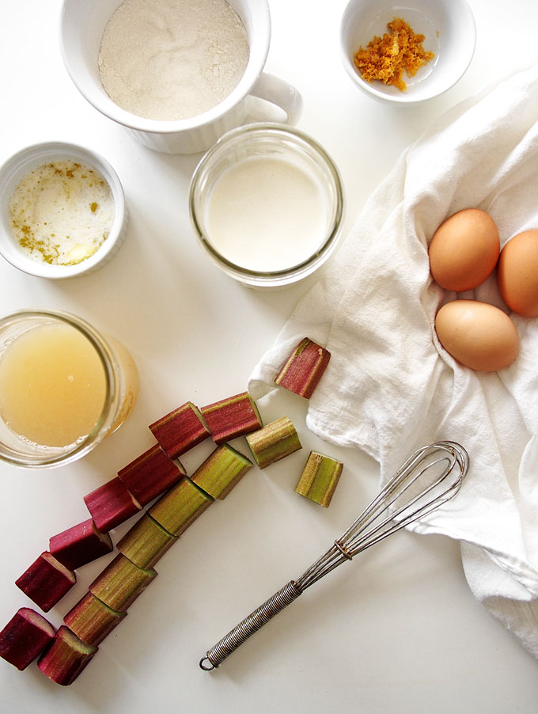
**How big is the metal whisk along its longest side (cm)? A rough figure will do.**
22 centimeters

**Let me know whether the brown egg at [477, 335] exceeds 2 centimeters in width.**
Yes

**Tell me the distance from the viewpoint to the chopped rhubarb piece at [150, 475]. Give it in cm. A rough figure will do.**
51 centimeters

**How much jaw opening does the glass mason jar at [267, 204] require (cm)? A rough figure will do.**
9 centimeters

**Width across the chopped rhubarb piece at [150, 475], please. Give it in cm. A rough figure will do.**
3 centimeters

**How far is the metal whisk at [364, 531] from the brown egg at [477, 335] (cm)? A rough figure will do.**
15 centimeters

